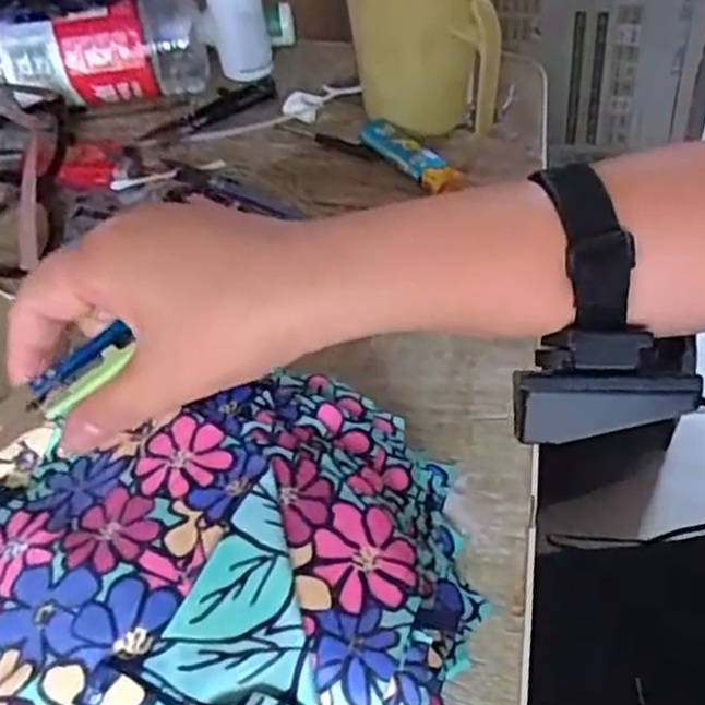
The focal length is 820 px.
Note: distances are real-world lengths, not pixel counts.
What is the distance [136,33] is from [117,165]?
9.4 centimetres

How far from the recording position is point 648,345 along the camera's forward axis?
29.7 centimetres

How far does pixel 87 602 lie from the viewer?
0.884 feet

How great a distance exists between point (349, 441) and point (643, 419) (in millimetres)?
113

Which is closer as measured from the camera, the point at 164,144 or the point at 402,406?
the point at 402,406

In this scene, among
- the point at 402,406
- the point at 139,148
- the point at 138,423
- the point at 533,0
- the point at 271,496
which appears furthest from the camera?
the point at 533,0

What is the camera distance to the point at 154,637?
0.851 feet

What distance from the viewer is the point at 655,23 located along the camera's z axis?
1.35 m

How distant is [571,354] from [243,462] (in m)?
0.12

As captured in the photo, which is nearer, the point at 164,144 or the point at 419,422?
the point at 419,422

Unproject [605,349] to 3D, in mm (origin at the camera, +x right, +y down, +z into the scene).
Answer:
(95, -1, 296)

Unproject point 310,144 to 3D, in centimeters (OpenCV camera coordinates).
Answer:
(-2.5, -13.7, 56.2)

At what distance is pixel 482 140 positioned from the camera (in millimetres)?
556

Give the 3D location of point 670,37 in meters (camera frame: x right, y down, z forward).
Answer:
(0.549, -0.542, 1.362)

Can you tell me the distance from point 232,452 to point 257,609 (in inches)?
2.32

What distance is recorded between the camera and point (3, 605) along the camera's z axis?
0.28 meters

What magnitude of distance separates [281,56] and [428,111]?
0.14 meters

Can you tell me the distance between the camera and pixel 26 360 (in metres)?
0.31

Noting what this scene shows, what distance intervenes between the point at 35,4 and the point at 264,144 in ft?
0.50

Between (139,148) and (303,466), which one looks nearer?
(303,466)

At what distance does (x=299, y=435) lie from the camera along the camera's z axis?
30.5cm

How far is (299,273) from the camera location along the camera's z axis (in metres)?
0.28

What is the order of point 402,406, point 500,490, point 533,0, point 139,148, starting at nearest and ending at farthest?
point 500,490, point 402,406, point 139,148, point 533,0
